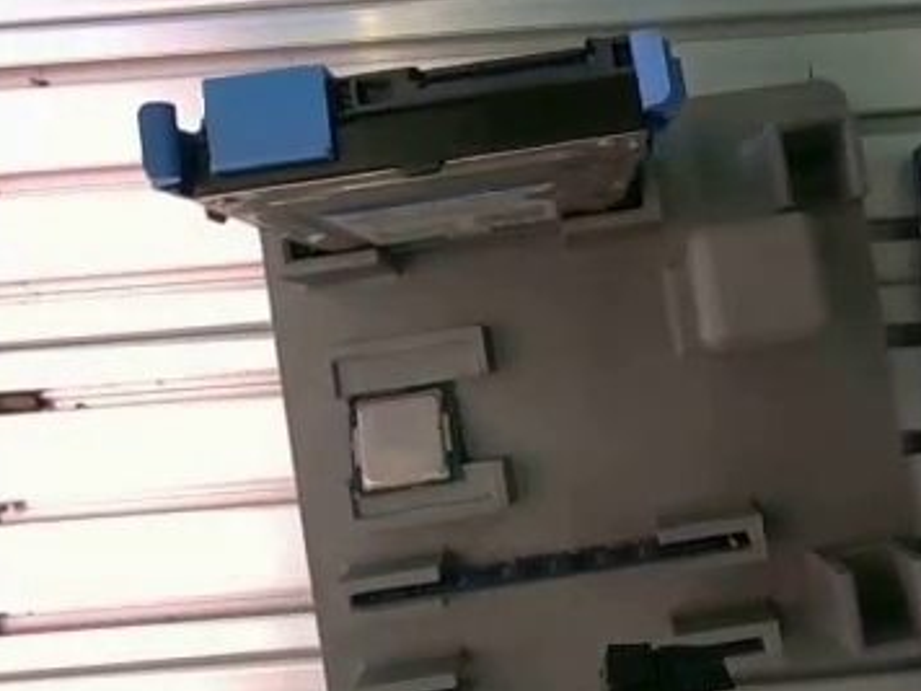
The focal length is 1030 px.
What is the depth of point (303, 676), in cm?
37.0
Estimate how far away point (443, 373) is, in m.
0.360
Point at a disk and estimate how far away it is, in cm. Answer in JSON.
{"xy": [415, 156], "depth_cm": 22.3}
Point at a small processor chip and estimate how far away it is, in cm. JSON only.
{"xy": [399, 433], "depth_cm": 35.8}
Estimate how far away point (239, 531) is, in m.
0.371
